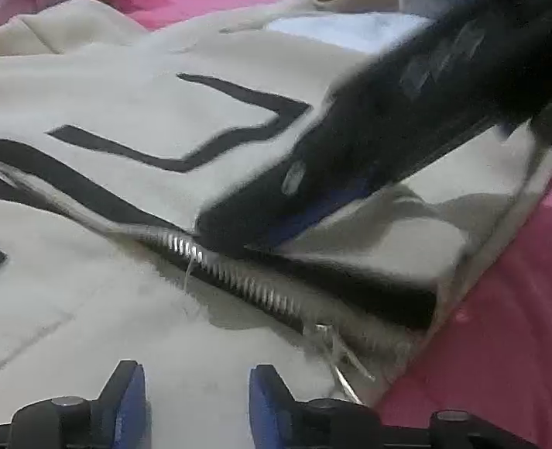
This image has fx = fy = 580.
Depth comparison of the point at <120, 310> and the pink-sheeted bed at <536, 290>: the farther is the pink-sheeted bed at <536, 290>.
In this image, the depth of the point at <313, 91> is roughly 13.9 inches.
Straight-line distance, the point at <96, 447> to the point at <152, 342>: 3.5 inches.
